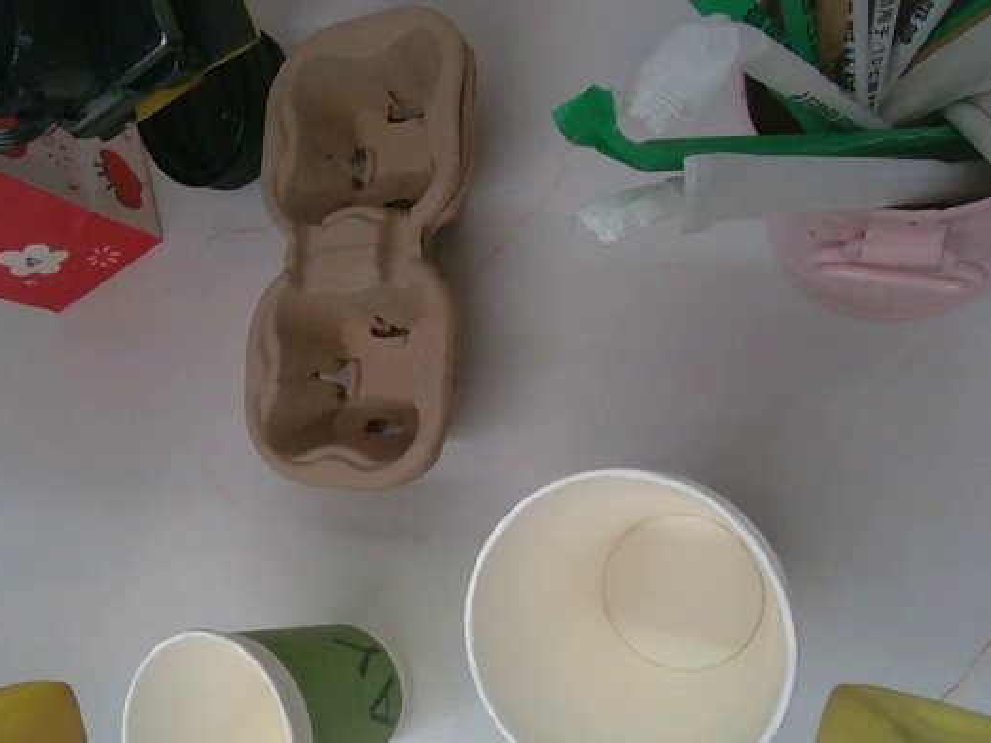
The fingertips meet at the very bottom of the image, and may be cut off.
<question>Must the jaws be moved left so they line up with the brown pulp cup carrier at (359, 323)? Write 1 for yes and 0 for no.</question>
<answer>1</answer>
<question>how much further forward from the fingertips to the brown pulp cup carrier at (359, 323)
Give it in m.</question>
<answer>0.294 m</answer>
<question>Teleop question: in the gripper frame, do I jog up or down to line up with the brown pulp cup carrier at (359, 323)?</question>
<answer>down</answer>
